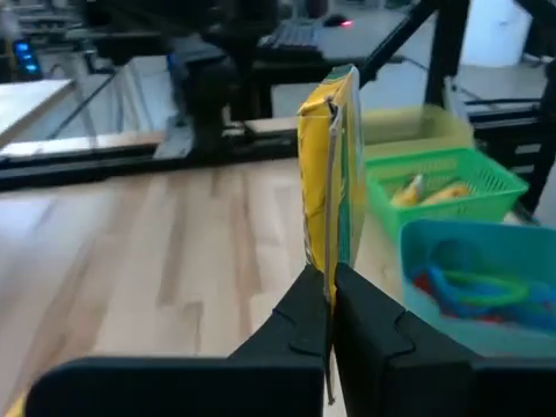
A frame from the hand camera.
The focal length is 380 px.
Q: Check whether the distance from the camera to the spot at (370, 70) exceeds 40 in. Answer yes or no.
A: No
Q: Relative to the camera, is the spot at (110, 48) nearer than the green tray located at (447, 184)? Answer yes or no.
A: No
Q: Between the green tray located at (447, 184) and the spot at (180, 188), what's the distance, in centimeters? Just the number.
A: 36.1
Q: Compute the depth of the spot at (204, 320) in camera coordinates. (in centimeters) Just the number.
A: 33.5
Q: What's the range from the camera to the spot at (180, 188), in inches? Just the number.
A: 21.1
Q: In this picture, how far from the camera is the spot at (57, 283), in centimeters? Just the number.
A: 38.7
